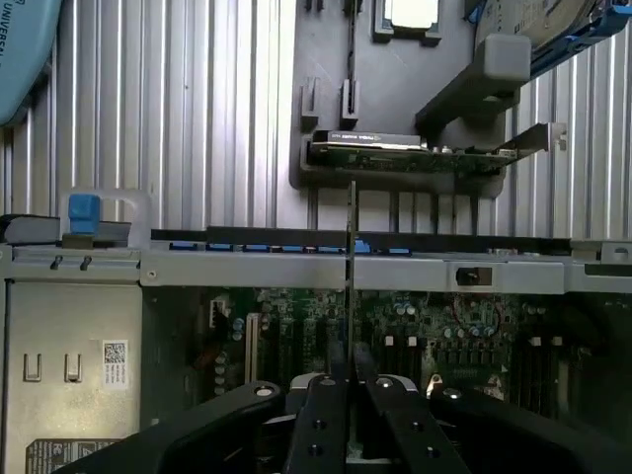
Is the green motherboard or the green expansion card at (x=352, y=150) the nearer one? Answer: Out of the green motherboard and the green expansion card at (x=352, y=150), closest to the camera is the green expansion card.
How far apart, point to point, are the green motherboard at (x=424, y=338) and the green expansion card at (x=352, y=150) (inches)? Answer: Going straight from the green motherboard at (x=424, y=338) to the green expansion card at (x=352, y=150) covers 7.1 in.
